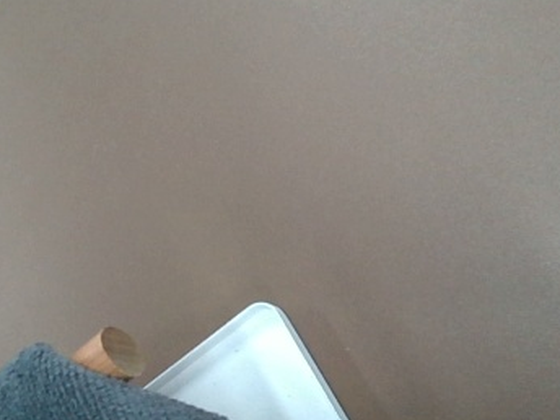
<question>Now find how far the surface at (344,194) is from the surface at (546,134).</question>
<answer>approximately 7.8 cm</answer>
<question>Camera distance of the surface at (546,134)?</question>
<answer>approximately 24.5 cm</answer>
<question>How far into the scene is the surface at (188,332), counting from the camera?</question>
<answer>approximately 29.2 cm</answer>
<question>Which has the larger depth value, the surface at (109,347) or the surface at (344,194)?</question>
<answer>the surface at (344,194)</answer>
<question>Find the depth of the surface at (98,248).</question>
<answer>approximately 32.9 cm</answer>
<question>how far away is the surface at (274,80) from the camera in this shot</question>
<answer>approximately 30.3 cm</answer>
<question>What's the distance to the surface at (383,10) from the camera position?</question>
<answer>approximately 28.6 cm</answer>
